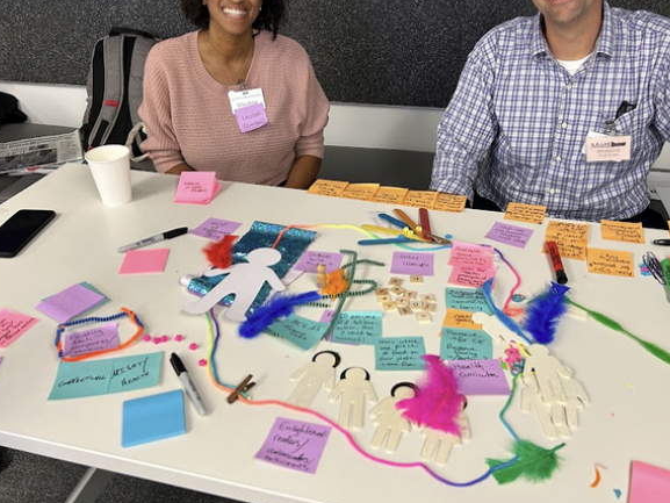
how far away is the paper cutout person figure seen at <240, 284> from the camera in this shot
A) 110 centimetres
B) 174 centimetres

A)

What's the camera's distance to the black backpack?
A) 134 centimetres
B) 559 centimetres
C) 216 centimetres
D) 347 centimetres

C)

